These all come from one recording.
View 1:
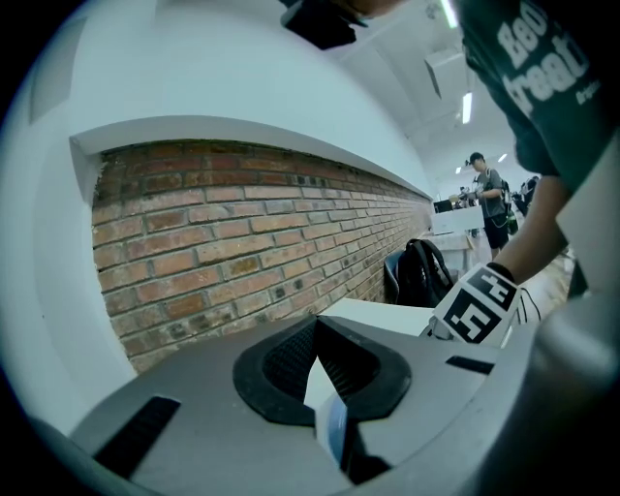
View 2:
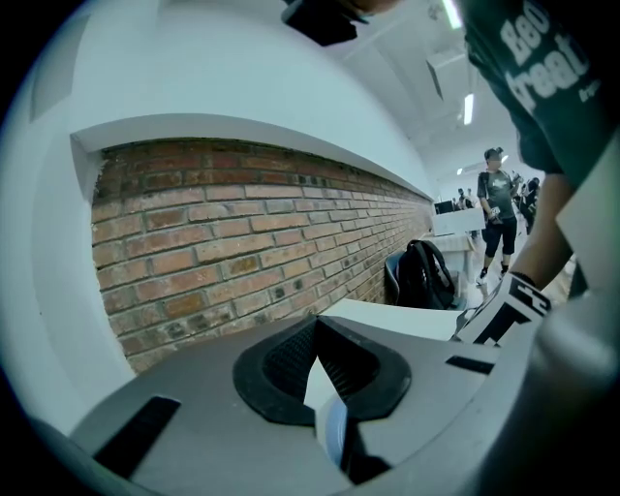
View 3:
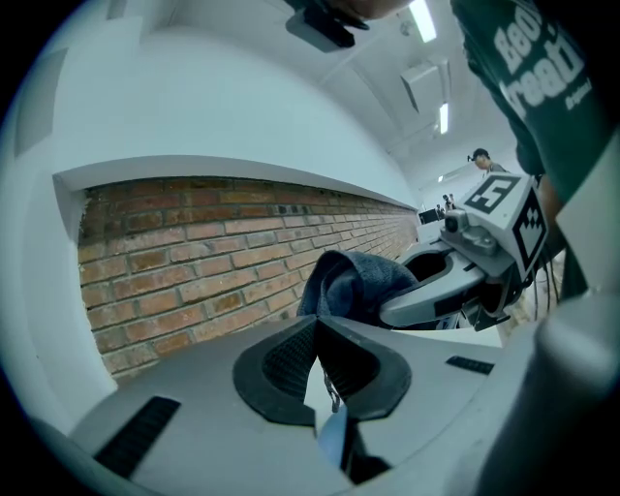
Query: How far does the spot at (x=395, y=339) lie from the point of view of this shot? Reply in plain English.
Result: That's 6.5 cm.
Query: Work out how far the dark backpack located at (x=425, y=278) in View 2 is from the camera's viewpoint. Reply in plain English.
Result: It's roughly 77.7 cm from the lens.
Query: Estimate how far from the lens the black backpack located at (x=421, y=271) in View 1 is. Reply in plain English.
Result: Looks like 81.3 cm.
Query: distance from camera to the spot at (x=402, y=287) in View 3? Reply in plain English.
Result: That's 12.3 cm.
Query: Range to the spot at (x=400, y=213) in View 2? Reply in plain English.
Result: Its depth is about 146.0 cm.
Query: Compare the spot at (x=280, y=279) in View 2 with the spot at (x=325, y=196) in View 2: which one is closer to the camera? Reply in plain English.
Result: I'd say the spot at (x=280, y=279) in View 2.
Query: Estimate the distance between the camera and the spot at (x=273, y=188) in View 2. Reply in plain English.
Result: Close to 52.9 cm.
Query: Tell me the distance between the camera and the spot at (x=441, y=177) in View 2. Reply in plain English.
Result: I'd say 346.9 cm.
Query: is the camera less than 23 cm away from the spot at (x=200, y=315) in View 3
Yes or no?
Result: no
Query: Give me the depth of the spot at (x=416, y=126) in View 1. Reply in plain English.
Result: Estimated at 256.3 cm.
